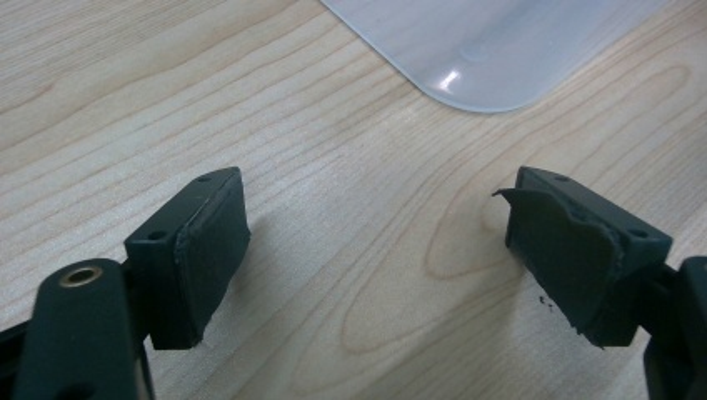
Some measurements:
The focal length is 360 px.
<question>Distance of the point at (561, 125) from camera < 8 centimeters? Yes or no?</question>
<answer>No</answer>
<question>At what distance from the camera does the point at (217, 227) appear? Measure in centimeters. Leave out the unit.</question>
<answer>7.7</answer>
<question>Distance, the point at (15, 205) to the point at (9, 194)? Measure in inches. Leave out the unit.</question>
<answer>0.2</answer>
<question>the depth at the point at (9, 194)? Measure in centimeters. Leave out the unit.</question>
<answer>10.9</answer>
